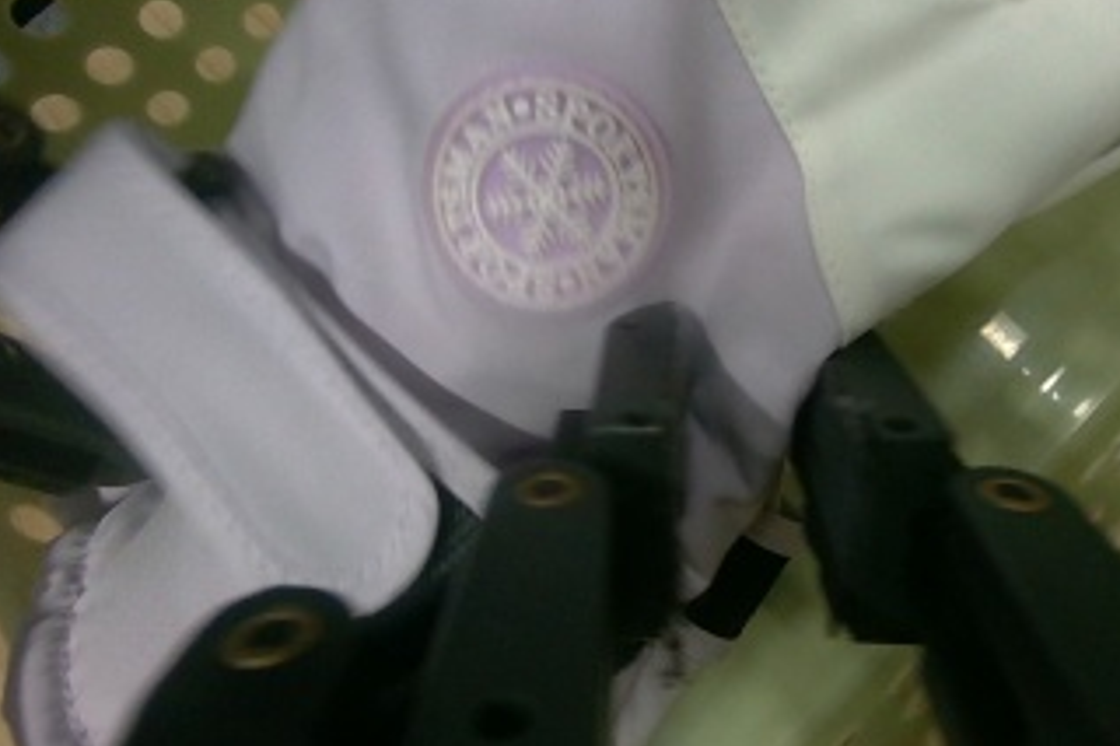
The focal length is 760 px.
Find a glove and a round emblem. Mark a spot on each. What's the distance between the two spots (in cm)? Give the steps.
Glove: pixel (596, 117), depth ≈ 8.7 cm
Round emblem: pixel (544, 155), depth ≈ 8.8 cm
Gap across the image ≈ 0.7 cm
Depth gap = 8.8 - 8.7 = 0.1 cm
Distance = √(gap across the image² + depth gap²) = √(0.7² + 0.1²) = 0.7 cm
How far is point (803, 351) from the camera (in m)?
0.093
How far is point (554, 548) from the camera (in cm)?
6.3
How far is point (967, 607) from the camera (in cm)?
6.4
